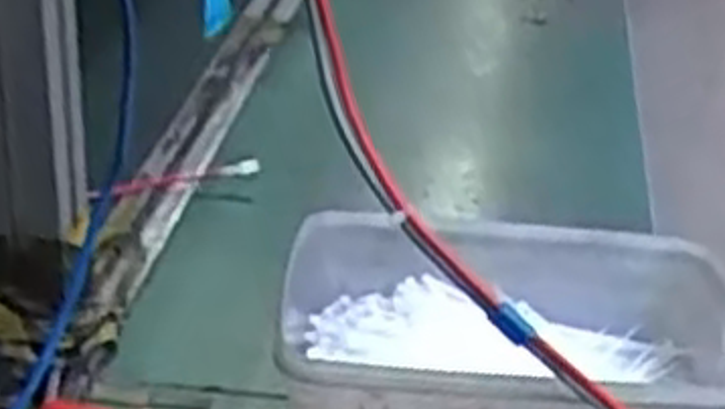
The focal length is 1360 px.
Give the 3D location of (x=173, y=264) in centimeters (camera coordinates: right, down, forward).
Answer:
(-11.1, 3.6, 82.6)

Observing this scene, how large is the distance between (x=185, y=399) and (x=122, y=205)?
247 mm

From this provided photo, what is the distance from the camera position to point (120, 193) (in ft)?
2.960

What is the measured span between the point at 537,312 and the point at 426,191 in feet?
0.717

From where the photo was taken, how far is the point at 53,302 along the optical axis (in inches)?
25.69

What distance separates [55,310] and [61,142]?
13.0cm

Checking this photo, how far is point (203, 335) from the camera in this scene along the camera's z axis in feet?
2.392

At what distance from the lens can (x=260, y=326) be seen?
0.741 meters

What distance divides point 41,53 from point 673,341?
1.158 ft

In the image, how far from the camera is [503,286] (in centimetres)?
72.3

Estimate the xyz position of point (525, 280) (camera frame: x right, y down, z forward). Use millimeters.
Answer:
(86, 40, 719)

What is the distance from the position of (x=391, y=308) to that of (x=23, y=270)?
0.606 feet

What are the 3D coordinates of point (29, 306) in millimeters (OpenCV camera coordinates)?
(-155, 49, 657)

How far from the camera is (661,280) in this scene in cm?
71.8

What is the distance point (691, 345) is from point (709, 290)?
0.101ft

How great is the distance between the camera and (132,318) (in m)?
0.750

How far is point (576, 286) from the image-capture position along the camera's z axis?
0.721 m

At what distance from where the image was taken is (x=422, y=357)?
708 millimetres
